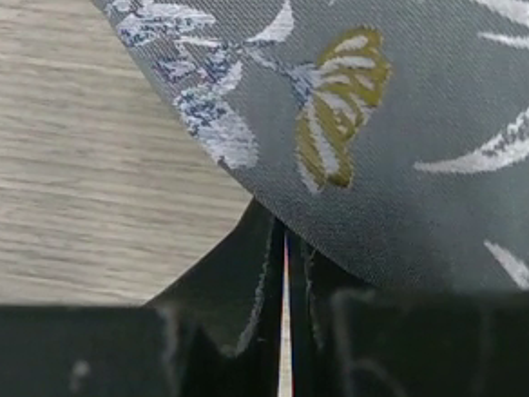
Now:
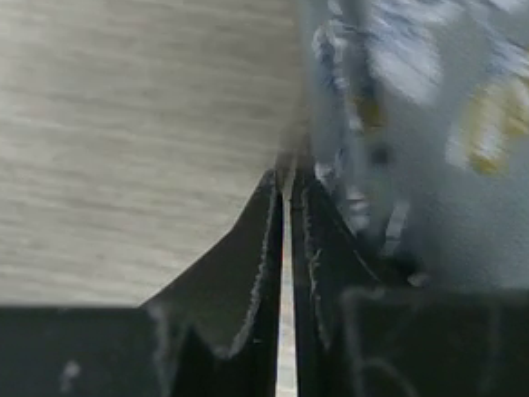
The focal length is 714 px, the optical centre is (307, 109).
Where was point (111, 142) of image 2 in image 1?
[56, 199]
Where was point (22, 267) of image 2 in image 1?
out of view
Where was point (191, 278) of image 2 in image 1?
on the gripper
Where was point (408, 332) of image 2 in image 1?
on the gripper
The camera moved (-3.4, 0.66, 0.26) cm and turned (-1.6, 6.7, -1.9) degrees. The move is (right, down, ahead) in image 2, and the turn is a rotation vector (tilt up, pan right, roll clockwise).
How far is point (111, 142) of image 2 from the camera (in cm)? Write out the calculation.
Match in image 1: (56, 199)
Lens distortion: small
With the camera's turn undone = (56, 199) rotated by (1.6, -6.7, 1.9) degrees = (-44, 173)
Shift in x = -44 - 111 = -155 px
Pixels from centre = -44 - 307 = -351 px
Depth = (focal length × move right - pixels from centre × move ahead) / shift = (714 × (-3.4) - (-351) × 0.26) / (-155) = (-2427.6 - (-91.26)) / (-155) = -2336.34 / (-155) = 15.1 cm
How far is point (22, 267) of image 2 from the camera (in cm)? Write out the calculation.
Match in image 1: out of view, so can't triangulate
Depth by eye ≈ 15.9 cm
